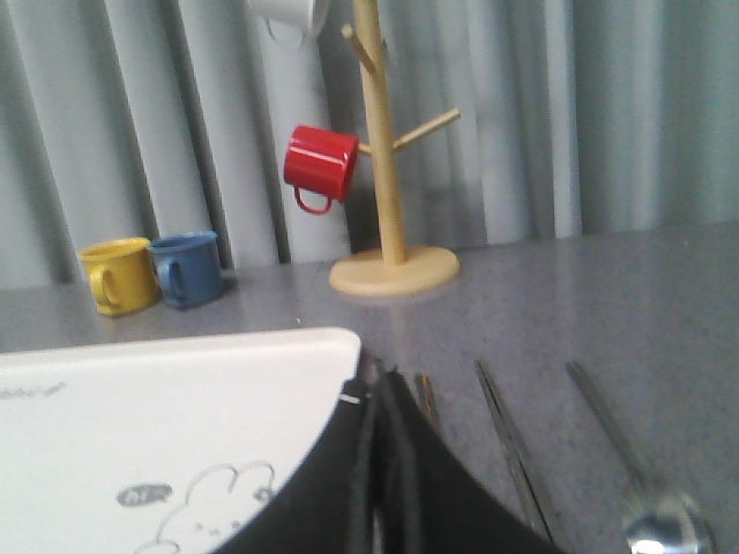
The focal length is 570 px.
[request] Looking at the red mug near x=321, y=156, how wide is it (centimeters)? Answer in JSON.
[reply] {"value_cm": 7.1}
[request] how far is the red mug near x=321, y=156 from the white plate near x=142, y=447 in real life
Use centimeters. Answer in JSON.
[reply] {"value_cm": 33.7}
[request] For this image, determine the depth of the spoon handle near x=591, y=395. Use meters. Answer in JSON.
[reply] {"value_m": 0.363}
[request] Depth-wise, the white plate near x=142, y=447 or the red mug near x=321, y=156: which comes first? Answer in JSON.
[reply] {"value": "white plate"}
